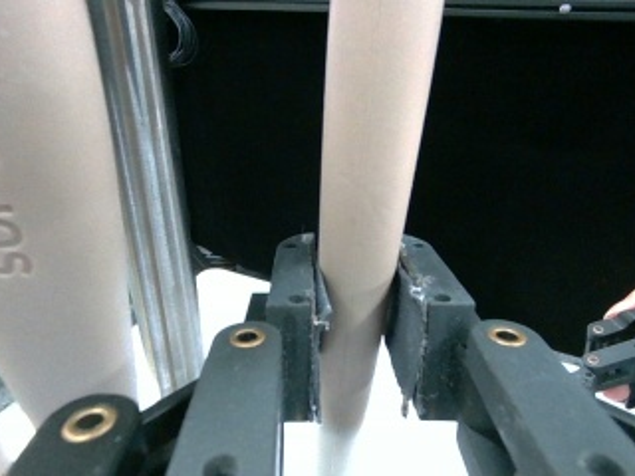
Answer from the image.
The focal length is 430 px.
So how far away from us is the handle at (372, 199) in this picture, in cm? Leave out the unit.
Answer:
7.6
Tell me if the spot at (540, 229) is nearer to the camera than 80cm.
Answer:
no
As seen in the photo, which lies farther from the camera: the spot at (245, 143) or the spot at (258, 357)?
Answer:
spot at (245, 143)
